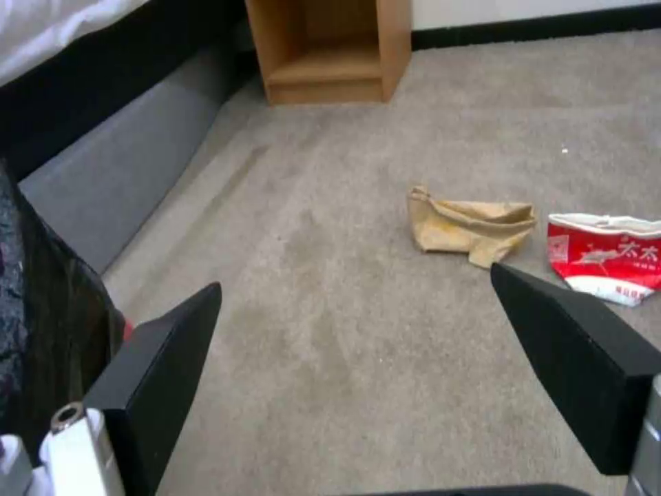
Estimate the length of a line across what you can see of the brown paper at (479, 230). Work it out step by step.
Physical span: about 16.7 cm
Opposite edges: (410, 220), (524, 238)
Span in the image = sqrt((524 - 410)^2 + (238 - 220)^2) = 115 px
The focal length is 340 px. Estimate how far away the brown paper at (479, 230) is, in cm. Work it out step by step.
Distance = focal length * physical span / span in the image = 340 * 16.7 / 115 = 49.4 cm
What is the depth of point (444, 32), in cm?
108.3
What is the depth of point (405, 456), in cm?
37.1
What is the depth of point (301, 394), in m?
0.443
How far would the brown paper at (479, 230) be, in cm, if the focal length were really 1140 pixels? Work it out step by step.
Distance = focal length * physical span / span in the image = 1140 * 16.7 / 115 = 165.5 cm
